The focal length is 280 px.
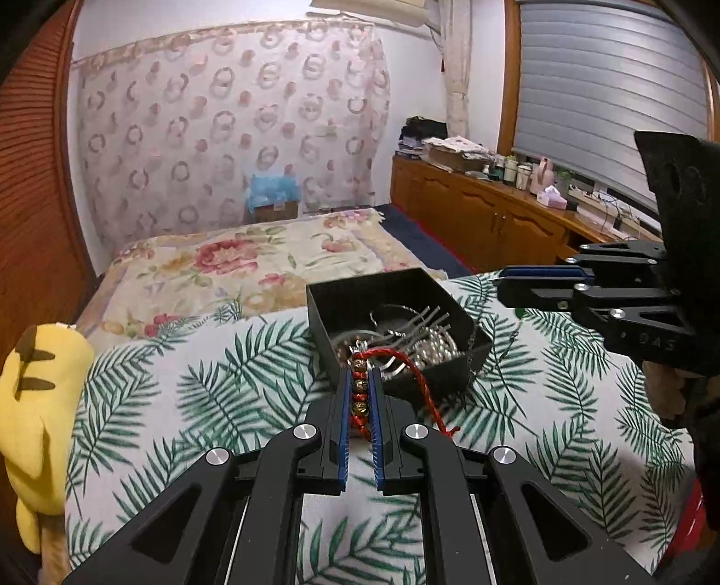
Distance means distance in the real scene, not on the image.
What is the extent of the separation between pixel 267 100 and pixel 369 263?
4.842ft

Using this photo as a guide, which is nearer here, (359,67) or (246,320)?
(246,320)

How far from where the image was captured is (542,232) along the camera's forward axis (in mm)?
1143

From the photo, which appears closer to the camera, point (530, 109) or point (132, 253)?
point (132, 253)

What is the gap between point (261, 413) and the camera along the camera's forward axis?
0.208 metres

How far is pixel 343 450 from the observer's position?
72 millimetres

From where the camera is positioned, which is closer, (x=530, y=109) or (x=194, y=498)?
(x=194, y=498)

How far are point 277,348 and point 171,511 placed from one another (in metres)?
0.232

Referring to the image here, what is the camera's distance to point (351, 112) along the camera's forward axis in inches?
70.03

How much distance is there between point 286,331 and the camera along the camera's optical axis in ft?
0.947

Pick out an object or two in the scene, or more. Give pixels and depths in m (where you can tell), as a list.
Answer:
- floral cover (232, 265): 0.967 m
- palm-leaf cloth (200, 389): 0.219 m
- yellow plush toy (34, 398)
- box (361, 297): 0.289 m
- hair fork (421, 318): 0.270 m
- red cord bracelet (360, 386)

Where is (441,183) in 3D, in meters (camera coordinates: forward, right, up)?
(1.729, 0.539, 0.728)

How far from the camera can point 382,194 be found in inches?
89.56

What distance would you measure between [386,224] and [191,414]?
4.159 ft

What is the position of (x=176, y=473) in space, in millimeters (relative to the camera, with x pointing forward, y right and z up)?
(149, -141, -136)

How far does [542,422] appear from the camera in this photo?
203mm

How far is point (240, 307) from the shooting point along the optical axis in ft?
2.416

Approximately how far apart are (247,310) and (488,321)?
0.623m
